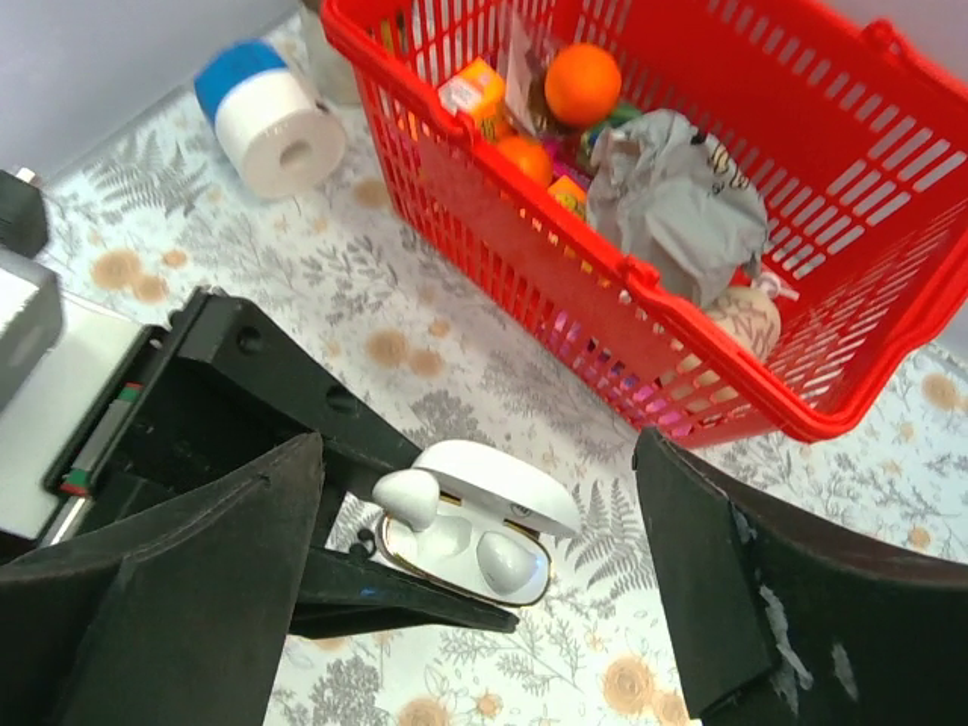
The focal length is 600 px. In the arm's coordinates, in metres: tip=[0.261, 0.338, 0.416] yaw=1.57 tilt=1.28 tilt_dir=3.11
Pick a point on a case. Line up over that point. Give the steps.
Case: pixel (469, 530)
Where the gripper would land: (474, 464)
Offset right in the picture ≈ 0.000 m
Offset up in the picture ≈ -0.016 m
Picture right, in the arm's axes = (cos(yaw), sin(yaw)) = (cos(1.57), sin(1.57)) = (0.001, 1.000)
Picture up, in the arm's axes = (-sin(yaw), cos(yaw)) = (-1.000, 0.001)
Move = offset right × picture right + offset up × picture up = 0.000 × (0.001, 1.000) + (-0.016) × (-1.000, 0.001) = (0.016, 0.000) m
Goal = tip + move = (0.261, 0.338) + (0.016, 0.000) = (0.277, 0.338) m
Length of the move = √(0.016² + 0.000²) = 0.016 m
Lined up before the move (within 0.02 m)? 0.016 < 0.02, so yes
